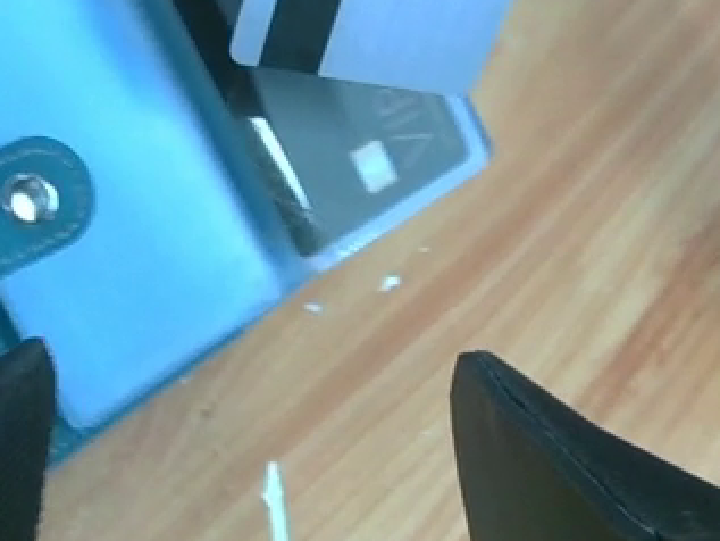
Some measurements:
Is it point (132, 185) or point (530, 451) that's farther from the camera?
point (132, 185)

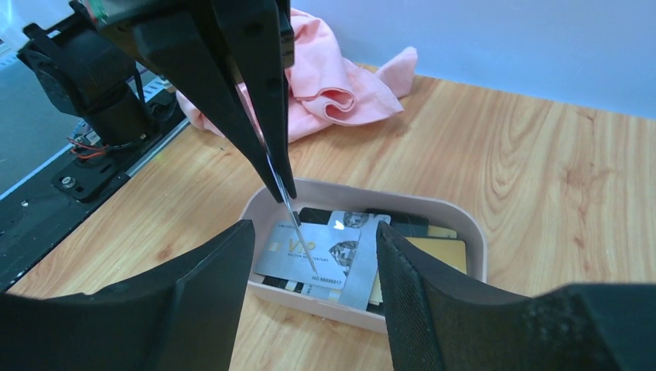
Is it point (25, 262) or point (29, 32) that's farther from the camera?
point (25, 262)

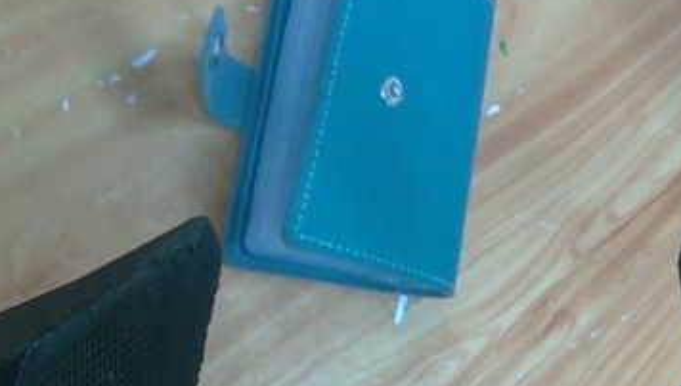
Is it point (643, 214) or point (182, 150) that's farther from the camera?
point (643, 214)

